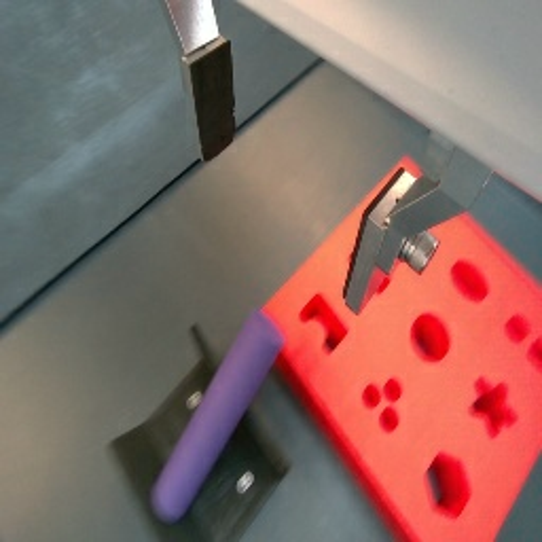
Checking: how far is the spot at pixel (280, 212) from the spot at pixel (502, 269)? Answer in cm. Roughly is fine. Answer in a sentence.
The estimated distance from the spot at pixel (502, 269) to the spot at pixel (280, 212) is 25 centimetres.
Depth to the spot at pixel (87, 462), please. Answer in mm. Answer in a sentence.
In this image, the depth of the spot at pixel (87, 462) is roughly 314 millimetres.
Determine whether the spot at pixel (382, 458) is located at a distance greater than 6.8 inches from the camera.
yep
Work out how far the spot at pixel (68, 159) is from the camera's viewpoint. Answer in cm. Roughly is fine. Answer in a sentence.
The camera is separated from the spot at pixel (68, 159) by 37 centimetres.
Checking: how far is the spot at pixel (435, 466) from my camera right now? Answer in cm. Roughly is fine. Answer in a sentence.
The camera is separated from the spot at pixel (435, 466) by 30 centimetres.
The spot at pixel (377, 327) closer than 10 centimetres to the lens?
nope
